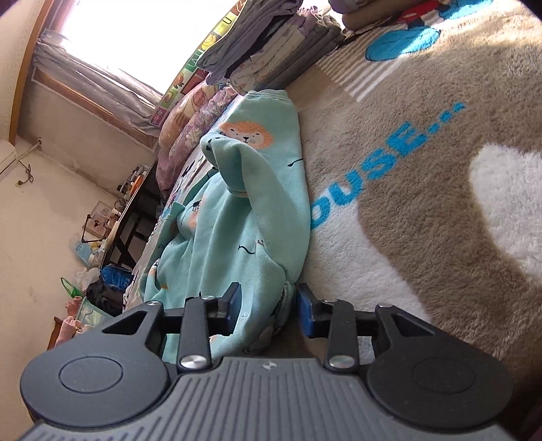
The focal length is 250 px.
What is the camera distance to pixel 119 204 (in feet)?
6.71

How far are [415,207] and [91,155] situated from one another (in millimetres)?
2637

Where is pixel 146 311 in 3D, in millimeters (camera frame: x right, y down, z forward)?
(-43, 29, 79)

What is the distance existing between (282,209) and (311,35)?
0.41m

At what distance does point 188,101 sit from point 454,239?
159.8cm

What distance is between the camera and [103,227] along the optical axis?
1.88 metres

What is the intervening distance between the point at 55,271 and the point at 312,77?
7.026ft

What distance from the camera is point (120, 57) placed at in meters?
1.34

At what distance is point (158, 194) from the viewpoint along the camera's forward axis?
2.25 m

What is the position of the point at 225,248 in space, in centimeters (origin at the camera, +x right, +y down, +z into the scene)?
(-4.3, 2.0, 25.6)

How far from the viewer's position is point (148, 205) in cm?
233.0

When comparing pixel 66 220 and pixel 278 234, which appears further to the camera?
pixel 66 220

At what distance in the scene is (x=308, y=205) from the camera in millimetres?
200

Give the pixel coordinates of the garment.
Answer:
(251, 217)

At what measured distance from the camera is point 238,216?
265mm

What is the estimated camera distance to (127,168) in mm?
2075

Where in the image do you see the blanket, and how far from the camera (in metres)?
(440, 221), 0.109 metres

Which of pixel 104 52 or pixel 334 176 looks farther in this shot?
pixel 104 52

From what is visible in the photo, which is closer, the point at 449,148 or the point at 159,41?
the point at 449,148
